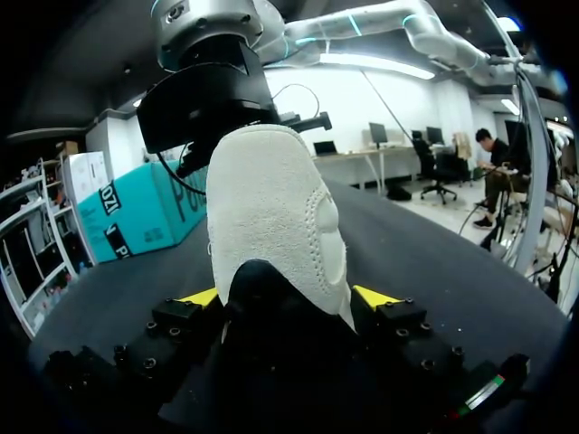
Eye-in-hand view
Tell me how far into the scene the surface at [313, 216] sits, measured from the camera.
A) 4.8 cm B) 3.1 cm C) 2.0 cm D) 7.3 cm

D

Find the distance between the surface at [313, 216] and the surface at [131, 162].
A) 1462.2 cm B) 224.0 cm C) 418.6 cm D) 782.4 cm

C

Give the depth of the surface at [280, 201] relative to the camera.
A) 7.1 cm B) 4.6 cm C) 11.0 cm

A

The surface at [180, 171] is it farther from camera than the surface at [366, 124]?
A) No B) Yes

A

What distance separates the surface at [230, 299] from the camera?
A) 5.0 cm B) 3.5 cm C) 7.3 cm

C

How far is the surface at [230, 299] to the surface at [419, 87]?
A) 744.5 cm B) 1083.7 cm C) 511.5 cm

C

